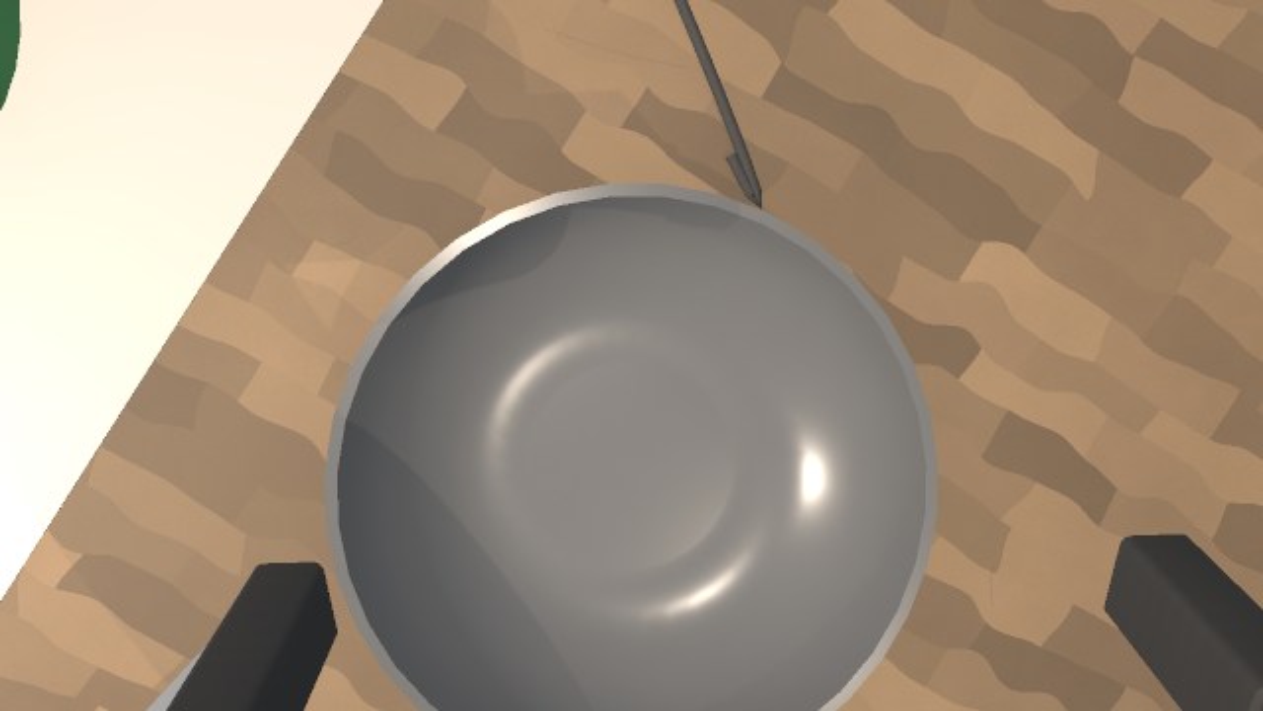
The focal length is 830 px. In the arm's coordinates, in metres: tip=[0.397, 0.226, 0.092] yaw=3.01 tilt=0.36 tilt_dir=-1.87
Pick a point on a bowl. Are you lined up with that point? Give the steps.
Bowl: at (632, 465)
Going straight down, the gripper lands at: (637, 417)
Gap right in the picture ≈ -0.002 m
Gap up in the picture ≈ -0.013 m
Picture right, in the arm's axes = (cos(yaw), sin(yaw)) = (cos(3.01), sin(3.01)) = (-0.991, 0.131)
Picture up, in the arm's axes = (-sin(yaw), cos(yaw)) = (-0.131, -0.991)
Move = gap right × picture right + gap up × picture up = -0.002 × (-0.991, 0.131) + (-0.013) × (-0.131, -0.991) = (0.004, 0.013) m
Target = tip + move = (0.397, 0.226) + (0.004, 0.013) = (0.401, 0.239) m
Length of the move = √(0.004² + 0.013²) = 0.014 m
Lined up (within 0.02 m)? 0.014 < 0.02, so yes
